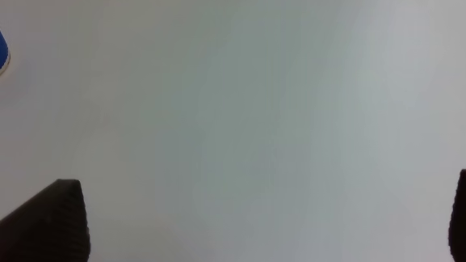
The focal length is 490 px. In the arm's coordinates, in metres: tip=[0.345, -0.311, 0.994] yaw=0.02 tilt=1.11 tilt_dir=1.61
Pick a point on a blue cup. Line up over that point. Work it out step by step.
Blue cup: pixel (2, 53)
Where the gripper would land: below the picture
Gap right in the picture ~ -0.203 m
Gap up in the picture ~ 0.233 m
Picture right, in the arm's axes = (cos(yaw), sin(yaw)) = (cos(0.02), sin(0.02)) = (1.000, 0.020)
Picture up, in the arm's axes = (-sin(yaw), cos(yaw)) = (-0.020, 1.000)
Move = gap right * picture right + gap up * picture up = -0.203 * (1.000, 0.020) + 0.233 * (-0.020, 1.000) = (-0.208, 0.229) m
Target = tip + move = (0.345, -0.311) + (-0.208, 0.229) = (0.137, -0.082) m
Length of the move = sqrt((-0.208)**2 + 0.229**2) = 0.309 m
Lined up already (within 0.02 m)? 0.309 >= 0.02, so no
